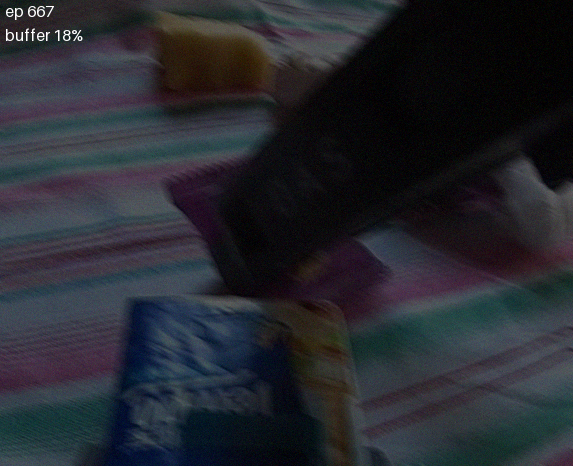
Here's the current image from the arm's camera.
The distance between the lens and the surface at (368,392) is 14.3 cm.
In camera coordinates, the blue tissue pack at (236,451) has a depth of 9.2 cm.
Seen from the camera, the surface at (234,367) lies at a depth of 10.9 cm.
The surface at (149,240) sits 18.7 cm from the camera.
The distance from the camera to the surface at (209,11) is 39.2 cm.
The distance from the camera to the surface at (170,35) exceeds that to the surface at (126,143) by 4.0 cm.
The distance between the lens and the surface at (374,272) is 17.2 cm.
